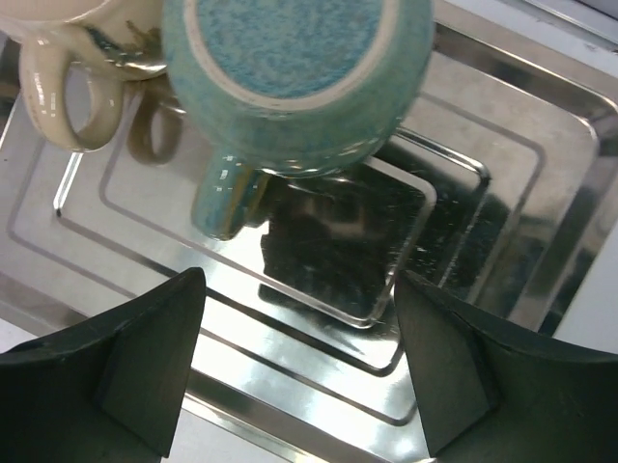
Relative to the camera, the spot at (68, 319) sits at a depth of 22.6 cm.
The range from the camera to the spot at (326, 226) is 21.5 cm.
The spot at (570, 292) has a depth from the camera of 20.4 cm.
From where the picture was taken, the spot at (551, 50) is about 19.9 cm away.
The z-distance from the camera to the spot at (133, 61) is 17.8 cm.
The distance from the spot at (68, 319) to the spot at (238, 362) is 10.6 cm.
